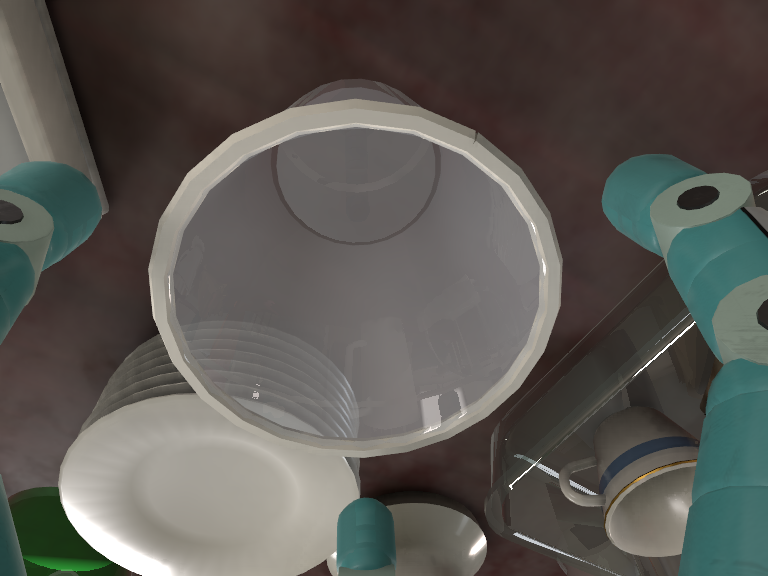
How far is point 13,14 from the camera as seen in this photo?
188 millimetres

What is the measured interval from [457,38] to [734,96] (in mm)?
131

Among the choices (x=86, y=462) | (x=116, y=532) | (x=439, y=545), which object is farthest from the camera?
(x=439, y=545)

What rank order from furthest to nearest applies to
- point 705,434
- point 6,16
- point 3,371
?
point 3,371
point 6,16
point 705,434

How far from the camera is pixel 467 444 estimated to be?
0.35 meters

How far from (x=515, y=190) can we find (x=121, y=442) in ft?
0.69

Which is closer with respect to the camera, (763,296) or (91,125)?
(763,296)

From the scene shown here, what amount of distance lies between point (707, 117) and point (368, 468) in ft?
0.91

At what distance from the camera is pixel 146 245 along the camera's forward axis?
0.27 meters

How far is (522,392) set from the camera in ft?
1.07

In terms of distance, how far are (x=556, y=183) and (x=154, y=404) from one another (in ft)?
0.69

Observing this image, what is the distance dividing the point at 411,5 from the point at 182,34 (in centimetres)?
9.5

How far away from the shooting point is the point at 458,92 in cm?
23.6

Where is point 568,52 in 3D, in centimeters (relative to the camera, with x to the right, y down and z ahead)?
(8.0, -10.2, 23.0)

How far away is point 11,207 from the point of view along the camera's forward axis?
0.09m

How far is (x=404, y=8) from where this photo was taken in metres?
0.22

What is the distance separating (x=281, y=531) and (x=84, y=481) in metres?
0.10

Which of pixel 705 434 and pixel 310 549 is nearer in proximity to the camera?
pixel 705 434

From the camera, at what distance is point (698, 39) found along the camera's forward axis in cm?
23.0

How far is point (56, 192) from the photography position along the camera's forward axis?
0.10m

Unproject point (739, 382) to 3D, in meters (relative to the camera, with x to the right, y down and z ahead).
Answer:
(0.043, 0.011, 0.064)

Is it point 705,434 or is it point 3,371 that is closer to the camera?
point 705,434

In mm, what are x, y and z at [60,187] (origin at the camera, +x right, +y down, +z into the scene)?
(-62, -19, 103)
